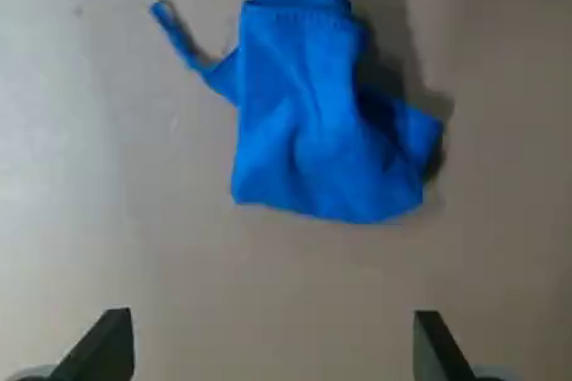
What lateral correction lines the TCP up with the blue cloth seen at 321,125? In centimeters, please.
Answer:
right by 1.8
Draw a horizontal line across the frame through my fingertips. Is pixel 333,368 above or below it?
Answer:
below
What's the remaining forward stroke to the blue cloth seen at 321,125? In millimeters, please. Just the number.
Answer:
121
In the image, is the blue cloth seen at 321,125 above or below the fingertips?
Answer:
above
